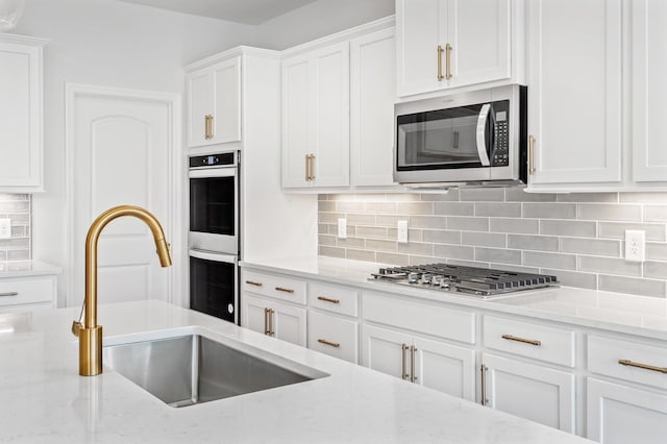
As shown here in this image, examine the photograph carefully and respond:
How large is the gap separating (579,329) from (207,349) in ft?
4.21

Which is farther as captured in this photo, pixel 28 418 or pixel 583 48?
pixel 583 48

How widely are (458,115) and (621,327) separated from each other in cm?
129

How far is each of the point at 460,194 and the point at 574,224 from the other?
0.73 metres

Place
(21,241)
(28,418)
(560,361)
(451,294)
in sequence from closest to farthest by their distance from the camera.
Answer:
(28,418) → (560,361) → (451,294) → (21,241)

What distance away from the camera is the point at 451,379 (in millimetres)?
2756

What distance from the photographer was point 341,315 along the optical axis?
3400 mm

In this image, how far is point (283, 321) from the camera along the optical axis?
386cm

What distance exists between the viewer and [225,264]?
441cm

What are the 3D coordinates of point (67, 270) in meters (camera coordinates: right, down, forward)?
(-1.83, 0.33, 4.44)

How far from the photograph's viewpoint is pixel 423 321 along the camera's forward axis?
2869 millimetres

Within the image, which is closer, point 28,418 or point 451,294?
point 28,418

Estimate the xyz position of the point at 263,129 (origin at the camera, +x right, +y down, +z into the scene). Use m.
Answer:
(-0.47, -0.62, 4.34)

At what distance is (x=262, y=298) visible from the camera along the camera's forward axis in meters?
4.06

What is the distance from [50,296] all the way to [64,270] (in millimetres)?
574

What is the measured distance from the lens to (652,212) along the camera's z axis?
267 cm

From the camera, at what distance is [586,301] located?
8.43 ft

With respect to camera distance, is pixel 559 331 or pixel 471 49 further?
pixel 471 49

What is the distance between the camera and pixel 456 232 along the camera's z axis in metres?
3.57

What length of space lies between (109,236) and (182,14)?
5.83 ft

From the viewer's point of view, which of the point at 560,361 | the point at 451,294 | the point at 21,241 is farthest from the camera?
the point at 21,241

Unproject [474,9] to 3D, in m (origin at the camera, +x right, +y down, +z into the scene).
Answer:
(0.64, -0.96, 2.94)

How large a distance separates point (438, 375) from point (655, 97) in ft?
4.64
